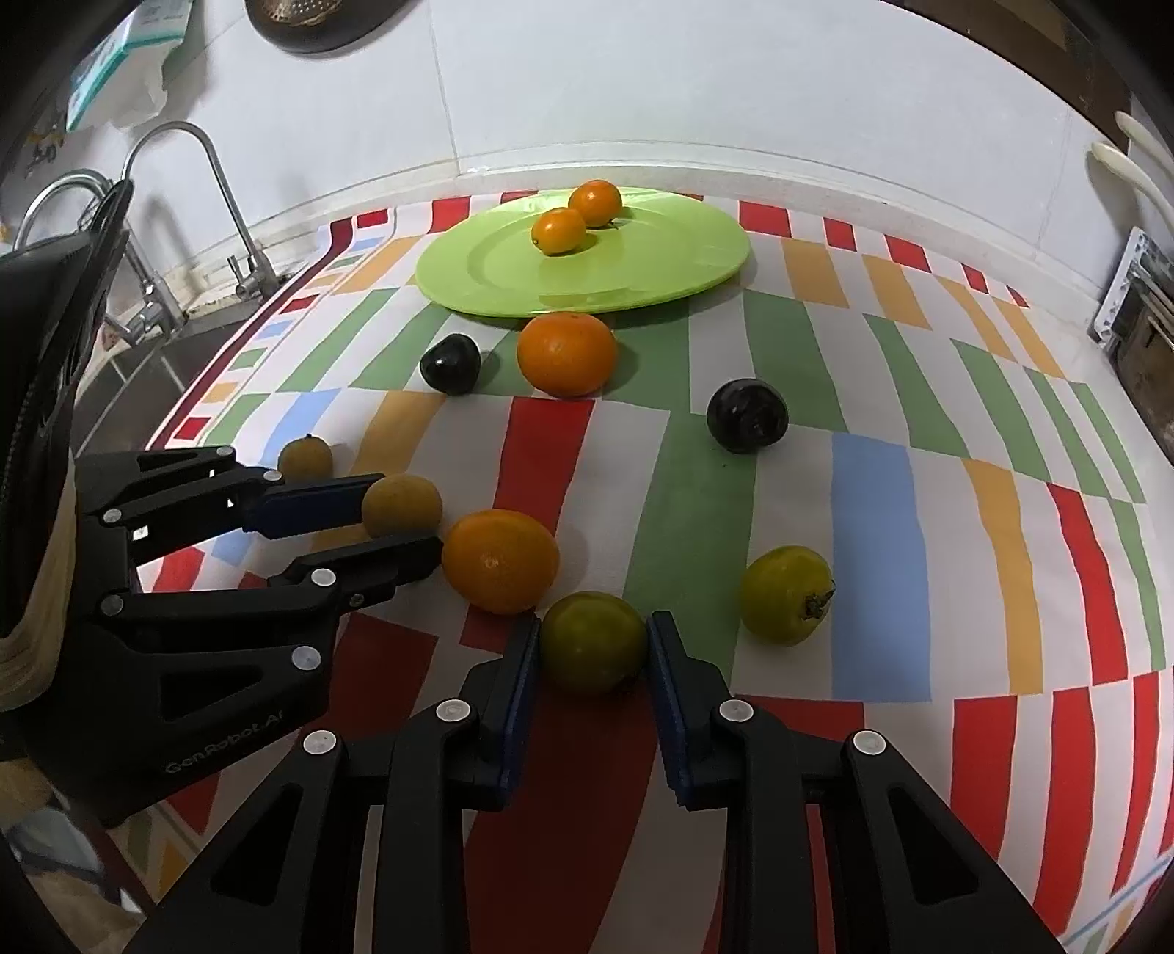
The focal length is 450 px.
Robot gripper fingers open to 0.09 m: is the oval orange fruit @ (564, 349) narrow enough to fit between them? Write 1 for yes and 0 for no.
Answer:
1
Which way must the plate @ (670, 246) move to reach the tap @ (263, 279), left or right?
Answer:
Left
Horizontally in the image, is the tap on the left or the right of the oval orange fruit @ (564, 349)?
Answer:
Left
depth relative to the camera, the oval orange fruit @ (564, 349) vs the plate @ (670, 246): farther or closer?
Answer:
Closer
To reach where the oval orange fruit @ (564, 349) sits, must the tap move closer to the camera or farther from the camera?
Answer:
Closer
